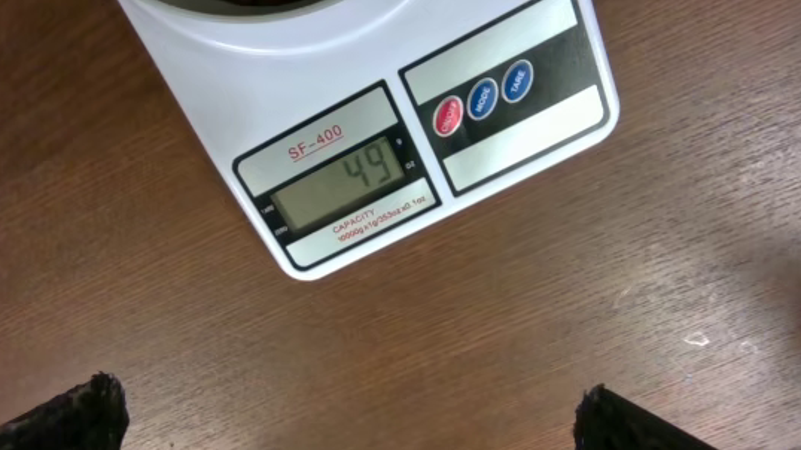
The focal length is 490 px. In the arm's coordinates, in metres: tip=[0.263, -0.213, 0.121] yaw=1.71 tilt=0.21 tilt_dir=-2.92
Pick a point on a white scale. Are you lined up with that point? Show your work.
White scale: pixel (380, 102)
Spot straight below the gripper: (362, 252)
Error right in the image ≈ 0.006 m
Error up in the image ≈ 0.063 m
Image right, in the arm's axes = (cos(yaw), sin(yaw)) = (cos(1.71), sin(1.71)) = (-0.139, 0.990)
Image up, in the arm's axes = (-sin(yaw), cos(yaw)) = (-0.990, -0.139)
Move = error right × image right + error up × image up = 0.006 × (-0.139, 0.990) + 0.063 × (-0.990, -0.139) = (-0.063, -0.003) m
Target = tip + move = (0.263, -0.213) + (-0.063, -0.003) = (0.200, -0.216) m
Distance to move = √((-0.063)² + (-0.003)²) = 0.063 m
Lined up (within 0.02 m)? 0.063 ≥ 0.02, so no
